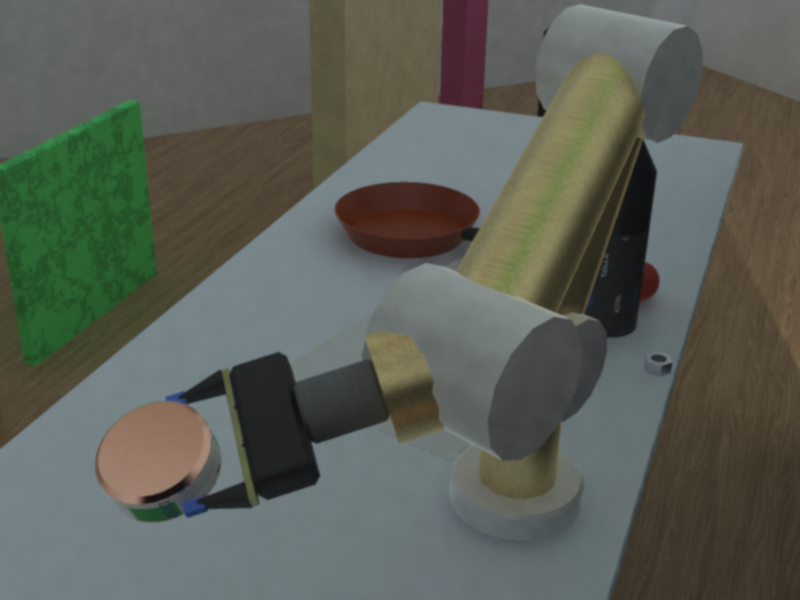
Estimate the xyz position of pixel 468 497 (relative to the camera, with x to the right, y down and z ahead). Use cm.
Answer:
(7.2, 20.7, 113.9)

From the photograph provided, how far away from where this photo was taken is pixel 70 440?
1.28 meters

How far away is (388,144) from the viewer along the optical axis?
2.20 meters

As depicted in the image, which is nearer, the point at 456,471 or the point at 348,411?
the point at 348,411

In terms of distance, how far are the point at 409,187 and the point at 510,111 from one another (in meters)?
2.80

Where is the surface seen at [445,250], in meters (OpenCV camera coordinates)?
(0.073, -0.079, 1.742)

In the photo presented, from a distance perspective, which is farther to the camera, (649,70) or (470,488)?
(470,488)

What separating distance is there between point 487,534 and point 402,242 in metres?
0.66

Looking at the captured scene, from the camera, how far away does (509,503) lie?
3.709ft

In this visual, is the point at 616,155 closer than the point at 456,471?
Yes

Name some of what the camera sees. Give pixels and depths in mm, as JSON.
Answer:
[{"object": "can", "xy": [158, 461], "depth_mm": 762}]

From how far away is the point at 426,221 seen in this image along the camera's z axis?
184.9 centimetres

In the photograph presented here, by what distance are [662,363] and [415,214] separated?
0.60 m

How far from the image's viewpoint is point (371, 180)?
6.636 ft

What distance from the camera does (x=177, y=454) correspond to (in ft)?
2.50

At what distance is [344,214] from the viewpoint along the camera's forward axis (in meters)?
1.81

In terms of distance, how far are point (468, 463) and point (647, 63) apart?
470 millimetres

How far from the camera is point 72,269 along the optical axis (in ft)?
9.15
